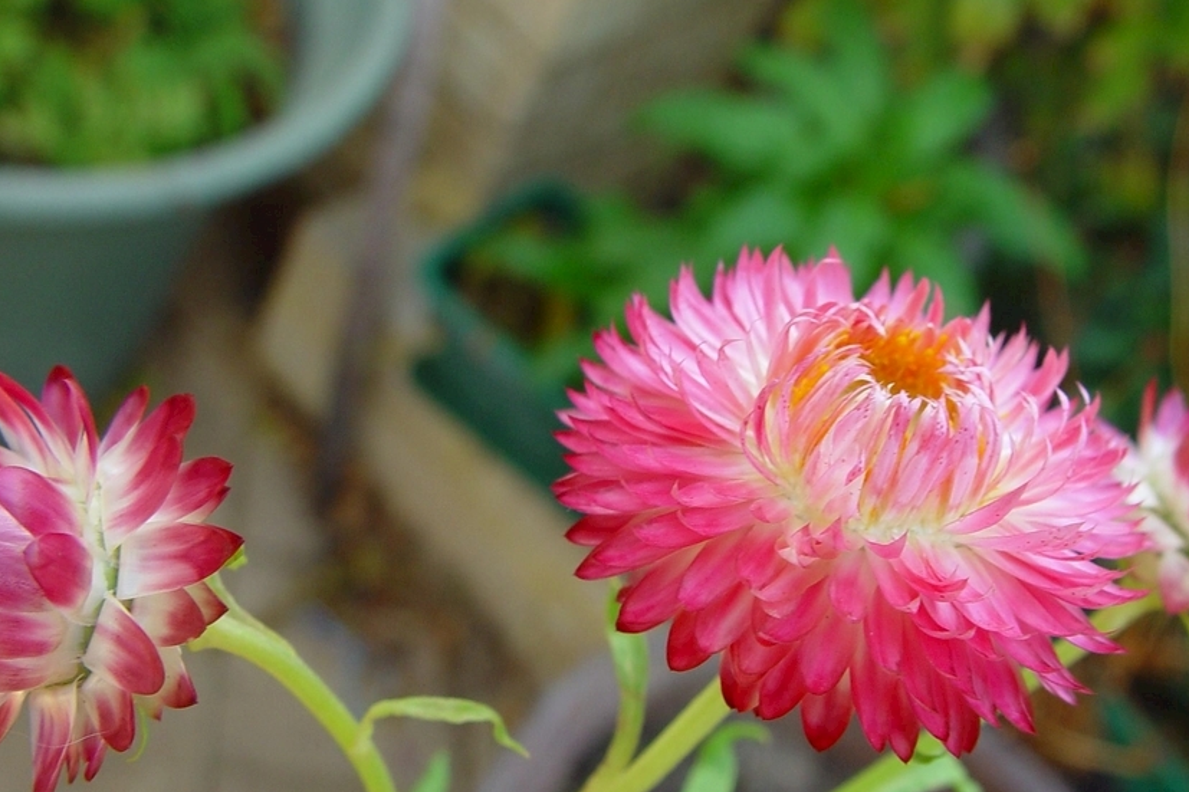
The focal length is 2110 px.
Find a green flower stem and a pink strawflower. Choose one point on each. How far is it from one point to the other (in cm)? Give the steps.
Green flower stem: at (354, 752), depth ≈ 22.2 cm
Pink strawflower: at (847, 503), depth ≈ 20.3 cm
Difference in the image plane ≈ 5.7 cm
Depth difference = 22.2 − 20.3 = 1.9 cm
Straight-line distance = √(difference in the image plane² + depth difference²) = √(5.7² + 1.9²) = 6.0 cm
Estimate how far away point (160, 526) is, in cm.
19.4
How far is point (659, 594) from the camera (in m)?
0.202
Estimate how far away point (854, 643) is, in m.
0.200
